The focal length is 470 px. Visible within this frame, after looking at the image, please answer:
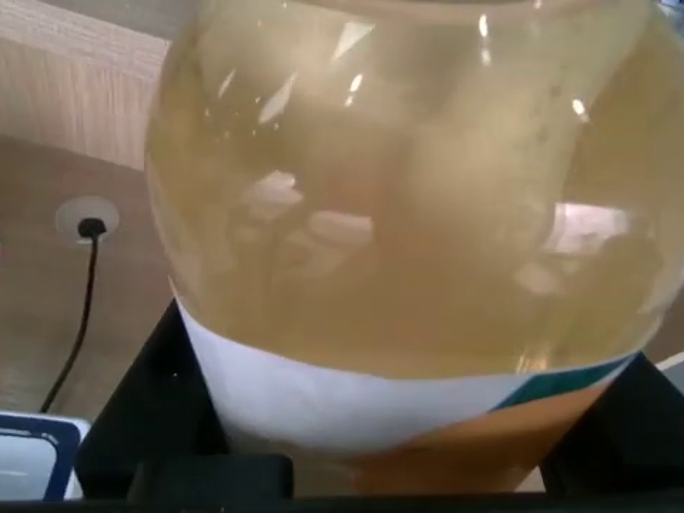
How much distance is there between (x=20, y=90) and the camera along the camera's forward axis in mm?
388

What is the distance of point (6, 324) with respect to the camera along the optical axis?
34.3 cm

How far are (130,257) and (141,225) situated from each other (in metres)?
0.036

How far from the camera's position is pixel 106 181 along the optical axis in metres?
0.441

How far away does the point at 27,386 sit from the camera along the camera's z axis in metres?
0.325

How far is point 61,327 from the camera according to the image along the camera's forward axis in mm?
357

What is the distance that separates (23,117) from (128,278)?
0.600 feet

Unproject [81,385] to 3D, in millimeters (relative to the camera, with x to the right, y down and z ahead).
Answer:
(-195, 97, 339)

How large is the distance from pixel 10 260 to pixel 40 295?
1.74 inches

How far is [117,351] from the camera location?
35.9 centimetres

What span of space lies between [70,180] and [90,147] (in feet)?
0.122

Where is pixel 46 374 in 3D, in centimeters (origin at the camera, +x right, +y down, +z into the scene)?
(-21.9, 8.7, 33.4)

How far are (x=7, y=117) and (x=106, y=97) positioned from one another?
0.353 ft

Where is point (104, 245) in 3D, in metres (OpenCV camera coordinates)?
(-0.212, -0.009, 0.405)

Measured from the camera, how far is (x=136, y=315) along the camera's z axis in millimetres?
379

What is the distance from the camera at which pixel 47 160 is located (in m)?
0.432

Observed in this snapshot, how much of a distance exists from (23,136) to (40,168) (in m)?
0.039

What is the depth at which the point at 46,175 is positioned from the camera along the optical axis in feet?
1.395
